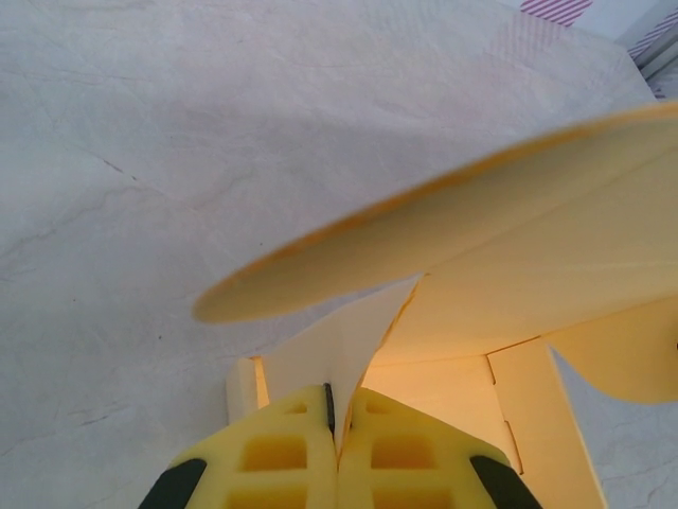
deeper of point (665,386) and point (262,242): Point (262,242)
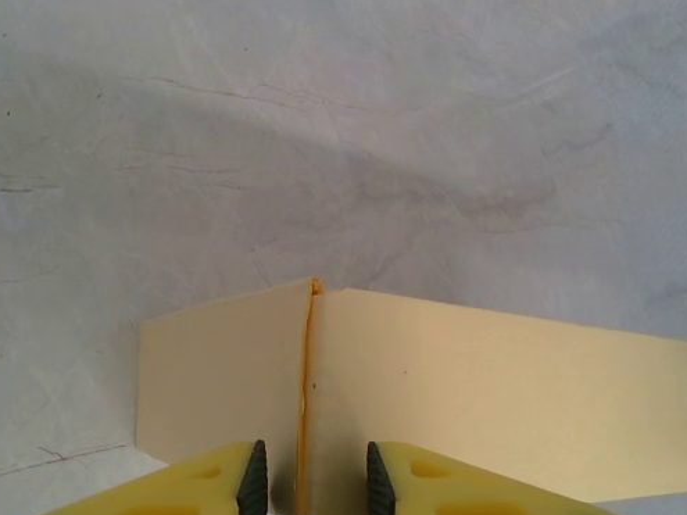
deeper of point (95,301) and point (336,328): Point (95,301)
